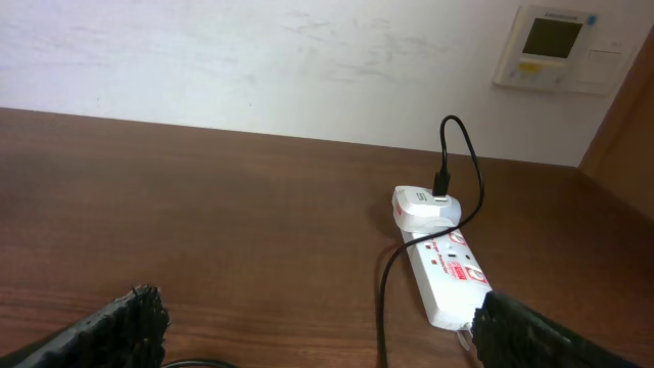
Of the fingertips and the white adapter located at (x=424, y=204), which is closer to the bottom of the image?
the fingertips

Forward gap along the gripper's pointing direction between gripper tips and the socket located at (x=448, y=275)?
17.5 cm

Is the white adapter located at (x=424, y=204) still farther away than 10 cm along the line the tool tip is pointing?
yes

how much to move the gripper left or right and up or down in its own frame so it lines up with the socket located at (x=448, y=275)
right: 11.5 cm, then down: 13.7 cm

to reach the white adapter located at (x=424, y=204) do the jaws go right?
yes

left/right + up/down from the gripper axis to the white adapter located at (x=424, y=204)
right: 10.6 cm, then down: 9.8 cm

